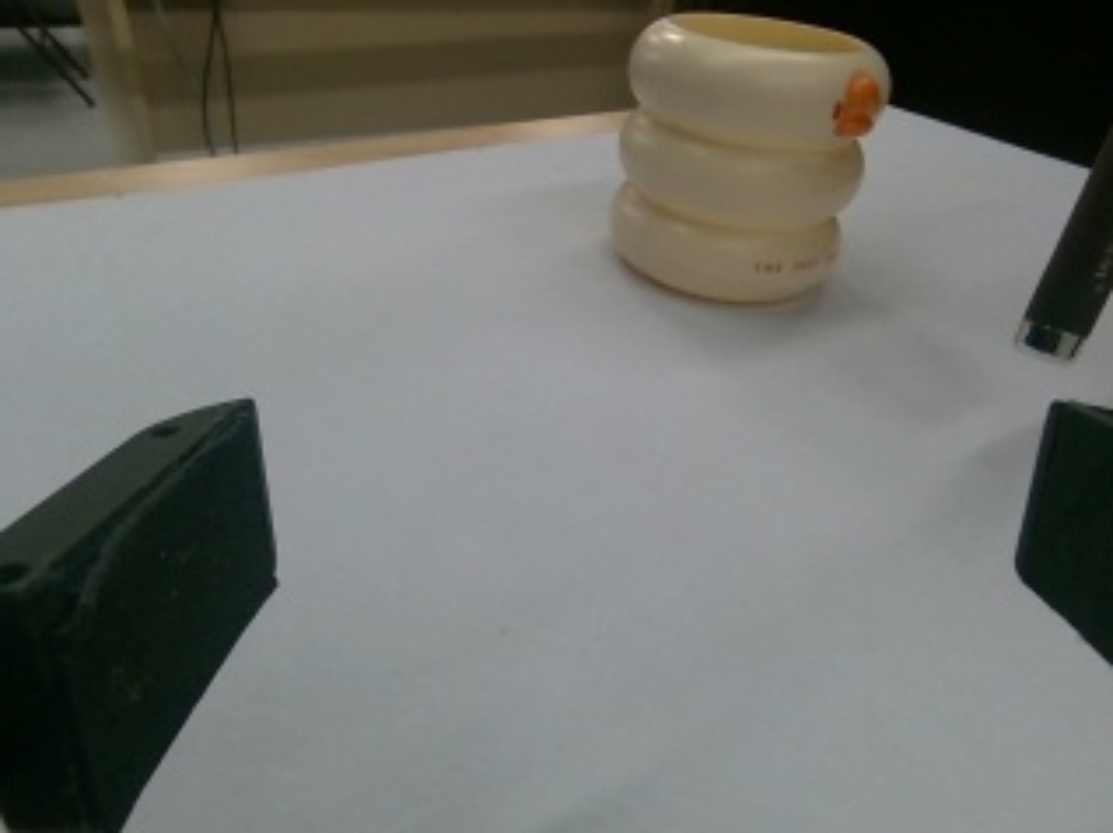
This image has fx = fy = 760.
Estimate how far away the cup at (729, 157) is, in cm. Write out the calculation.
True span: about 9.7 cm
Edges: (621, 143), (864, 175)
Span in the image = sqrt((864 - 621)^2 + (175 - 143)^2) = 245 px
Depth = focal length * true span / span in the image = 760 * 9.7 / 245 = 30.1 cm
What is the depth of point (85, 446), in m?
0.21
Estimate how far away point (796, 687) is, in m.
0.17
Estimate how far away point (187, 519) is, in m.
0.07
